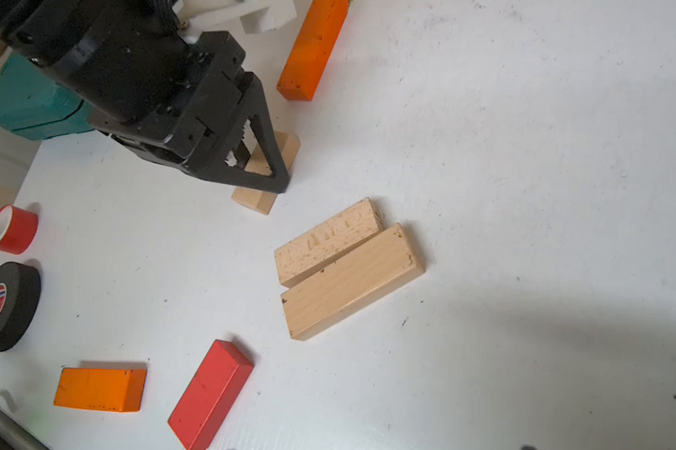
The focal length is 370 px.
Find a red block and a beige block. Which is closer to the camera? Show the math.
Red block: at (214, 386), depth ≈ 24.4 cm
Beige block: at (384, 264), depth ≈ 21.9 cm
Depths: 21.9 < 24.4
Closer to the camera: beige block
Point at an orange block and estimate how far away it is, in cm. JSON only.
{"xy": [310, 53], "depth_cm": 30.3}
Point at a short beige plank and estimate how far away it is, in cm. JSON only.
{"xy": [259, 201], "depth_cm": 28.2}
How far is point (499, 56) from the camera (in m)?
0.244
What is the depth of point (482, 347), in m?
0.196
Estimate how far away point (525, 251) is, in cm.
20.1
